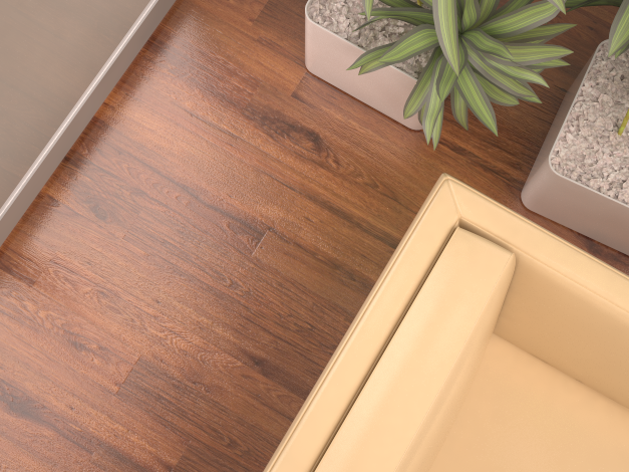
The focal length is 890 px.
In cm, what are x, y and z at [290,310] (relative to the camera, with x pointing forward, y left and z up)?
(248, 7, -21)

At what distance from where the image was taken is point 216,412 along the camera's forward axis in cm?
240

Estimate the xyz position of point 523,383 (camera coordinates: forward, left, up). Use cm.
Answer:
(203, -48, -34)

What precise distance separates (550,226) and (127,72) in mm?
1325

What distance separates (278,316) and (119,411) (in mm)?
502

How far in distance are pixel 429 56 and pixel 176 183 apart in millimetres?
806

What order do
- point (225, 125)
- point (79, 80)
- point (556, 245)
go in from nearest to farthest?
point (556, 245)
point (79, 80)
point (225, 125)

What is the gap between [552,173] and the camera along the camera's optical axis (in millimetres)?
2288

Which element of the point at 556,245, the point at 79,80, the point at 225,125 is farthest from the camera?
the point at 225,125

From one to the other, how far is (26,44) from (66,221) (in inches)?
23.8

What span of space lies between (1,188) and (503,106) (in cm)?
144

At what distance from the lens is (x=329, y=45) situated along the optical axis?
2441 millimetres

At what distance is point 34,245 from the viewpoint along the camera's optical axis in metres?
2.52

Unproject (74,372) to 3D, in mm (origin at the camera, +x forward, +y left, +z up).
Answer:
(2428, 658, -374)

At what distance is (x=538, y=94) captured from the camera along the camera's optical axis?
267 centimetres

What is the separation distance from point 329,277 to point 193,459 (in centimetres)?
62

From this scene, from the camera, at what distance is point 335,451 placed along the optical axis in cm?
158

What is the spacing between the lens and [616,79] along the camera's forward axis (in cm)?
236

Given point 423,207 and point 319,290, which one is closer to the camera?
point 423,207

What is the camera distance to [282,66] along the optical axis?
2681mm

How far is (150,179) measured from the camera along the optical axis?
2.58 meters

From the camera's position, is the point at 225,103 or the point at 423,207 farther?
the point at 225,103

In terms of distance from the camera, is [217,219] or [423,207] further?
[217,219]
